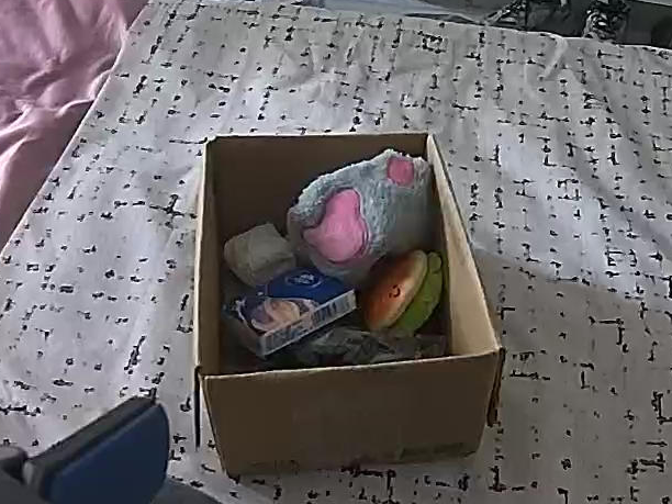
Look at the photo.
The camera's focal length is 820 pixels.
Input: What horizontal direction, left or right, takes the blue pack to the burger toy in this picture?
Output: right
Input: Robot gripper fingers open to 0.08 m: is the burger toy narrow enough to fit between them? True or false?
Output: True.
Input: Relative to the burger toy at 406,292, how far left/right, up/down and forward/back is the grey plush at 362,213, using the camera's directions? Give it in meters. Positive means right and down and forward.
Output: [-0.027, -0.048, 0.002]
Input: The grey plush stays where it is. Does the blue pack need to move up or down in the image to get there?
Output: up
